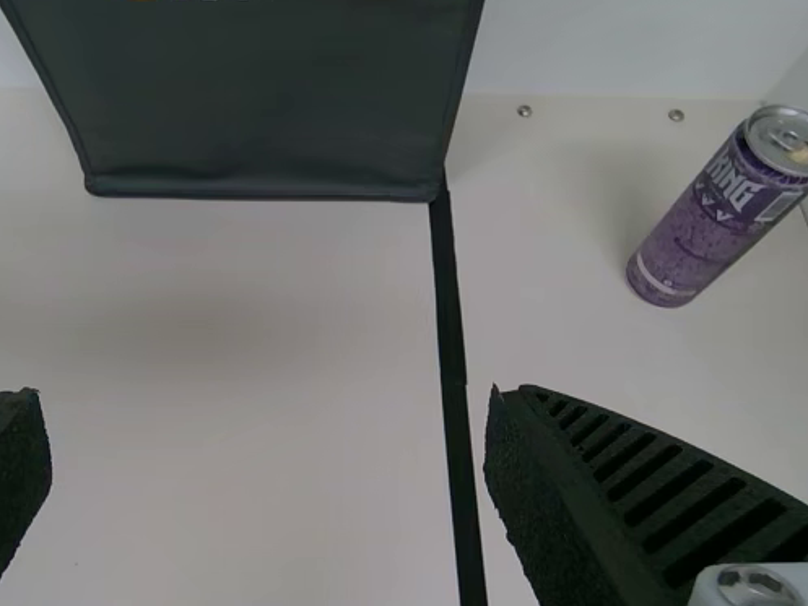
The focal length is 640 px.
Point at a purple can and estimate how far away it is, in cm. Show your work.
Position in the image: (722, 221)
Edges: (697, 174), (762, 238)
Apparent span = sqrt((762 - 697)^2 + (238 - 174)^2) = 91 px
Real span: about 5.9 cm
Distance = focal length * real span / apparent span = 640 * 5.9 / 91 = 41.5 cm
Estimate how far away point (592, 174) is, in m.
0.556
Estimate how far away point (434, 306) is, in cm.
49.9
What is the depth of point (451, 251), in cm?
52.1
